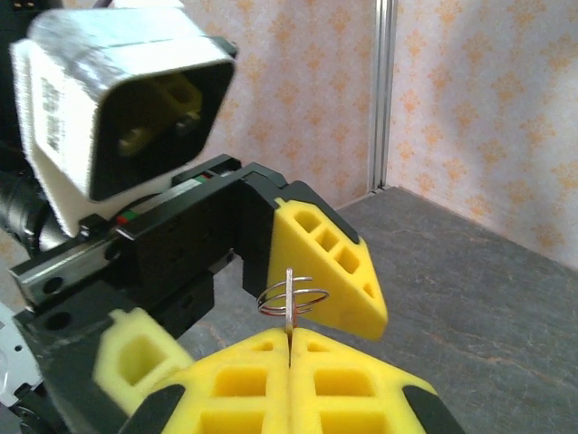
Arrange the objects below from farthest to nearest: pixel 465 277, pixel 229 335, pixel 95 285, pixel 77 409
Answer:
pixel 465 277, pixel 229 335, pixel 95 285, pixel 77 409

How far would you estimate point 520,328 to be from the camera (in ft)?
1.743

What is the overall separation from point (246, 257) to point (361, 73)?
0.768 meters

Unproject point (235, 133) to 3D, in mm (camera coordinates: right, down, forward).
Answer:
(-110, -170, 721)

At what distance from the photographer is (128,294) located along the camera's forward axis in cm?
12.9

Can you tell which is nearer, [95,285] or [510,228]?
[95,285]

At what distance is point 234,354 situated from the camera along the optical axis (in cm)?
7.7

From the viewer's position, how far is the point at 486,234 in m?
0.730

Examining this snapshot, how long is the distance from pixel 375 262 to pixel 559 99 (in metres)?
0.410

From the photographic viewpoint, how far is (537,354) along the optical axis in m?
0.493

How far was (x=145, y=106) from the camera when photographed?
86mm

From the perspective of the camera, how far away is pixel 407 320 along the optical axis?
0.564 m

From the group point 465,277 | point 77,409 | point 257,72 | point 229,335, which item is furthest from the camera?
point 257,72

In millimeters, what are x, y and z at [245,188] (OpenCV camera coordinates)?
(-19, -12, 154)

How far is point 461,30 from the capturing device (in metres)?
0.662

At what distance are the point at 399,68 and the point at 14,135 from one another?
825 millimetres

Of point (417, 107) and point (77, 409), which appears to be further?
point (417, 107)

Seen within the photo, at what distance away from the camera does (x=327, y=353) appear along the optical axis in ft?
0.253

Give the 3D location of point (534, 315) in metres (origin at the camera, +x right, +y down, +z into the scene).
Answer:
(0.386, 0.155, 0.548)

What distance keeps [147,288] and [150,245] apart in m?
0.019

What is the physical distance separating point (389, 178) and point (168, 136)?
926 mm

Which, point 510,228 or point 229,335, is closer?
point 229,335

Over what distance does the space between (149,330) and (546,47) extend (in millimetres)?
715
